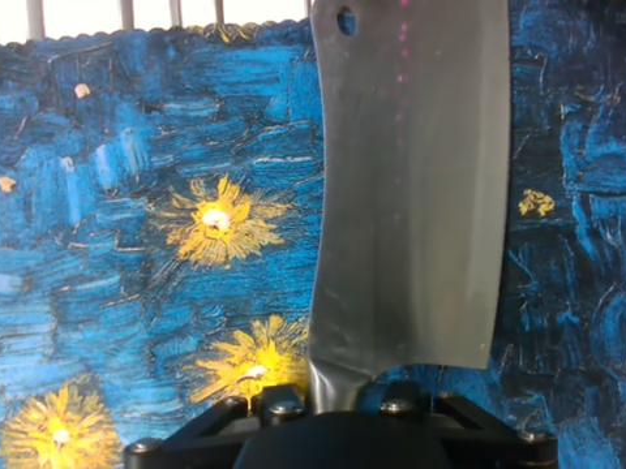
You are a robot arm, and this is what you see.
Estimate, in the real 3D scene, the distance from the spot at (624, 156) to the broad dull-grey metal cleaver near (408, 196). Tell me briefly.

Somewhere around 3.9 inches.

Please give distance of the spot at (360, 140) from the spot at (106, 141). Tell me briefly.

The distance is about 4.3 inches.

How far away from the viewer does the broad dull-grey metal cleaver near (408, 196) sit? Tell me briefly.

Close to 10.1 inches.

